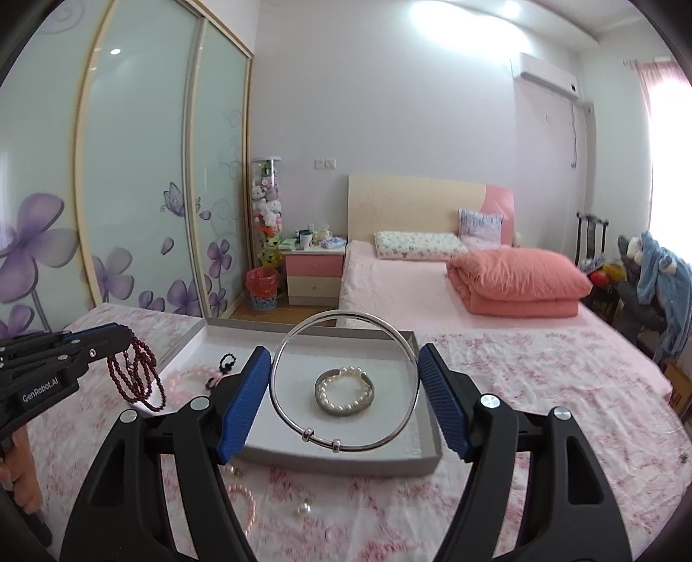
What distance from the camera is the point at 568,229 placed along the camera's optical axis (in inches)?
83.29

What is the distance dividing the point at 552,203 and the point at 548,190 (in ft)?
0.487

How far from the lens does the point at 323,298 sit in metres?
2.099

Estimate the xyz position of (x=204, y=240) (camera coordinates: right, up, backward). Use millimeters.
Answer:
(-929, 268, -1572)

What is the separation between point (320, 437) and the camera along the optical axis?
0.770ft

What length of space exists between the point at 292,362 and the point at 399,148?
2.123m

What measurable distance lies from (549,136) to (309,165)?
95.28 inches

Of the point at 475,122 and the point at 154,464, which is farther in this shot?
the point at 475,122

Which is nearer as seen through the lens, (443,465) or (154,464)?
(154,464)

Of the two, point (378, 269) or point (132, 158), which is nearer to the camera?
point (132, 158)

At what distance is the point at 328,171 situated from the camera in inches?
83.19

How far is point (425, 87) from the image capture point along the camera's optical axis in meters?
1.783

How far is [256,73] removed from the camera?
1783 millimetres

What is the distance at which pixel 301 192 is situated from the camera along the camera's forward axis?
2182mm

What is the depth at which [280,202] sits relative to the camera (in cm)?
221.7

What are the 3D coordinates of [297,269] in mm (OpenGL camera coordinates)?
(-370, 84, -2037)

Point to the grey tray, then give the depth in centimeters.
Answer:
[346,461], 17.8 centimeters

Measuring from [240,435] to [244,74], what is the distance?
8.516 feet
